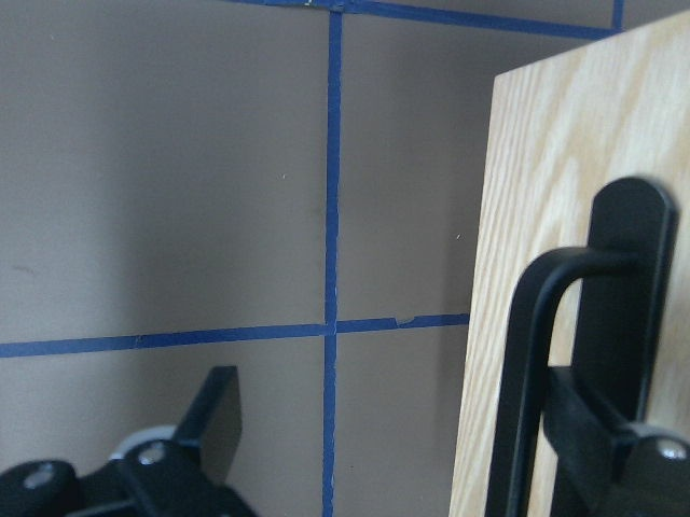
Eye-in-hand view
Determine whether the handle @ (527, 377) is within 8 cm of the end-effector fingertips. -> yep
